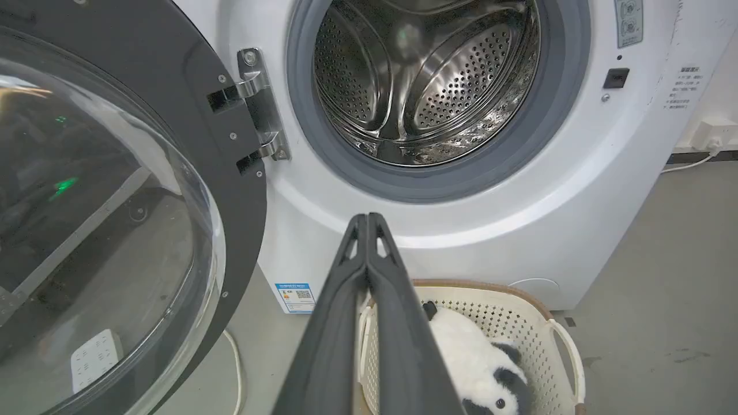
The camera sees the surface at x=482, y=69 at a depth of 62.9 centimetres.
For the surface at x=591, y=298 versus the surface at x=575, y=57, the deeper object is the surface at x=591, y=298.
Comparing the surface at x=89, y=237 and the surface at x=335, y=188, the smaller distance from the camera belongs to the surface at x=89, y=237.
From where the picture was taken, the surface at x=572, y=80 is about 30.7 centimetres away.
Measured from the camera, the surface at x=651, y=19 is 26.5 centimetres away.
